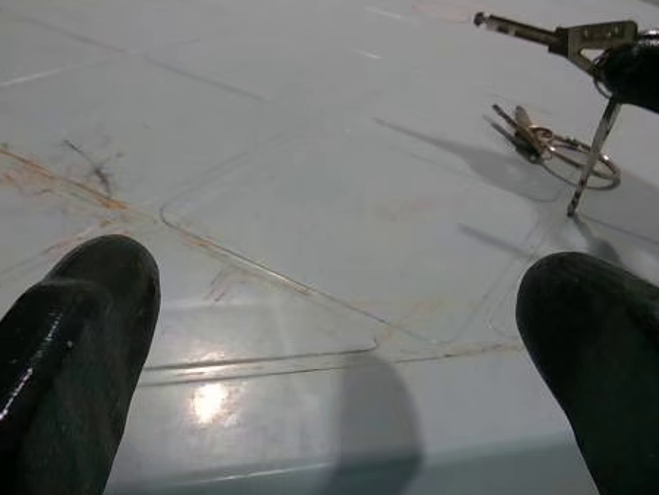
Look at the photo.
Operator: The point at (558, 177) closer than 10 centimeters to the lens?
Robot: no
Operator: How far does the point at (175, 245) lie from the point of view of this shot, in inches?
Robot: around 7.1 inches
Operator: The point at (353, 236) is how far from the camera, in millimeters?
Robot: around 203 millimeters
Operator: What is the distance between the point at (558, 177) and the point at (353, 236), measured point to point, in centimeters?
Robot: around 11.7 centimeters
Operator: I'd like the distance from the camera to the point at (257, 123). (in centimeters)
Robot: around 25.7 centimeters
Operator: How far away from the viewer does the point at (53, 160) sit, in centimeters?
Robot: around 20.5 centimeters
